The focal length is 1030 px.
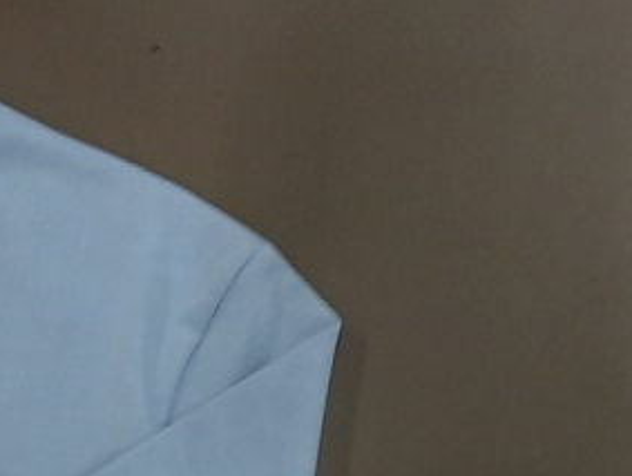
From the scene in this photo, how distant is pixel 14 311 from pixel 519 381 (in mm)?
200

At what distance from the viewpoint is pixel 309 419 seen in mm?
374

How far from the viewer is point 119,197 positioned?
16.89 inches

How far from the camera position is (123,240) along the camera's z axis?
0.421 m

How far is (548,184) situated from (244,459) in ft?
0.504

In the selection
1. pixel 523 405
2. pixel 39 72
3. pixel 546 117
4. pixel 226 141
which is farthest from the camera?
pixel 39 72

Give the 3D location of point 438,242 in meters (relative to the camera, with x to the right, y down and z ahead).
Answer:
(0.047, 0.002, 0.392)

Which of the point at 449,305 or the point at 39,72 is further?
the point at 39,72

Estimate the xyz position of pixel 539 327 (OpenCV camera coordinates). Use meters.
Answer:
(0.081, 0.032, 0.370)

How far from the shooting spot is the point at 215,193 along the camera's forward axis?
1.384ft

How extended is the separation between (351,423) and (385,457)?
0.018 meters

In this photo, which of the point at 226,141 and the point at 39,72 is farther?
the point at 39,72

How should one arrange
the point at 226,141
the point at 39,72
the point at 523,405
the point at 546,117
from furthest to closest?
the point at 39,72, the point at 226,141, the point at 546,117, the point at 523,405

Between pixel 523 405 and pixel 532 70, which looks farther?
pixel 532 70

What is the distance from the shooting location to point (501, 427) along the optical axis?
358mm

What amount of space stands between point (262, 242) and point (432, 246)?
0.215 feet

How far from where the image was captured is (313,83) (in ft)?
1.417

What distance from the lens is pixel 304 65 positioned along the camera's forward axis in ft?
1.431

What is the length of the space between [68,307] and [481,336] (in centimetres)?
16.2

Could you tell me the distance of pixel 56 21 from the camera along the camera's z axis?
472mm

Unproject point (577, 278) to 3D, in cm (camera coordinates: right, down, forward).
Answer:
(9.6, 1.4, 37.4)

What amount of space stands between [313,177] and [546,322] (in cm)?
11.0

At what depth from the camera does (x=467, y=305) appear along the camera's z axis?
0.379 metres
